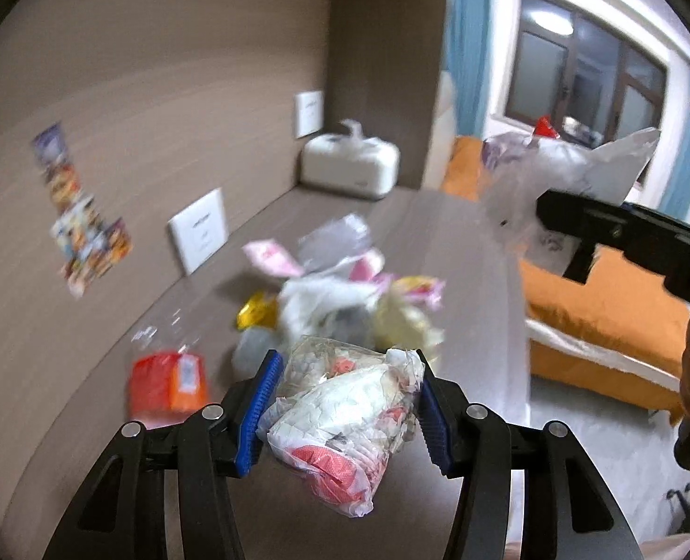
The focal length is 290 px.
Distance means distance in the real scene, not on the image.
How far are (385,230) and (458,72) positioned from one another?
86.02 inches

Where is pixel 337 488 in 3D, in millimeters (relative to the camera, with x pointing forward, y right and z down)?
(60, -2, 53)

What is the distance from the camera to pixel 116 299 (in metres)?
0.24

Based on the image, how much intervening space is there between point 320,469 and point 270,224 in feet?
1.36

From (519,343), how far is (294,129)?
489 millimetres

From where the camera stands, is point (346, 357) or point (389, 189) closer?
point (346, 357)

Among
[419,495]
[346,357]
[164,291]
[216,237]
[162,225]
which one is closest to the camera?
[346,357]

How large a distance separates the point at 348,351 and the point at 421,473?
16.6 centimetres

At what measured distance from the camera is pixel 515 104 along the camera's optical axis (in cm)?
182.1

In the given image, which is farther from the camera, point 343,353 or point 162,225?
point 162,225

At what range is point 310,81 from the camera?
0.45 meters

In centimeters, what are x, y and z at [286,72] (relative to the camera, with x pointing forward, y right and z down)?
(37.5, -9.3, -33.8)

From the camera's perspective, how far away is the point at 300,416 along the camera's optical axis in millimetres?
72

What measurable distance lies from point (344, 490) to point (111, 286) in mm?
306

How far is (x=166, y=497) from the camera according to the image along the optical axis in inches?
5.85

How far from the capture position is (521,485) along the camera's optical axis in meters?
0.17

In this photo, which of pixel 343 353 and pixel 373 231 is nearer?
pixel 343 353

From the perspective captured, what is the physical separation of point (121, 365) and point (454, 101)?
2.37 meters

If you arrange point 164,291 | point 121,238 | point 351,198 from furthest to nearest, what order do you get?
point 351,198 > point 164,291 > point 121,238

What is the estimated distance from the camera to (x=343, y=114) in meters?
0.53

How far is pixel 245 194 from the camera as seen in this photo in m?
0.41

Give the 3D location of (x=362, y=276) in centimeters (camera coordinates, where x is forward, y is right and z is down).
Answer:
(28.8, 1.7, -0.4)

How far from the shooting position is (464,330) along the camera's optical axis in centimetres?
30.6
